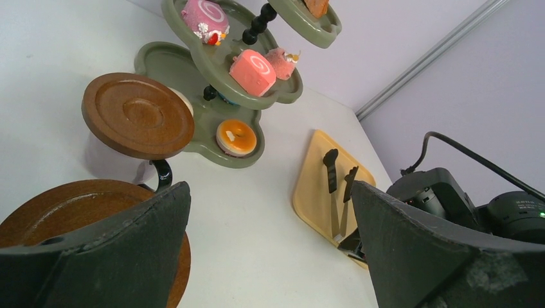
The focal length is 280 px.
Operator: Is the gripper more to the left than the brown disc near (137,115) is? Reply YES or NO.
Robot: NO
Operator: Does reaching the olive-green three-tier stand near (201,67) mean moving the hand left or right?
Robot: left
Operator: Work out how far the brown disc near (137,115) is from the camera's viewpoint. Use centimetres. Number only.
Robot: 28.4
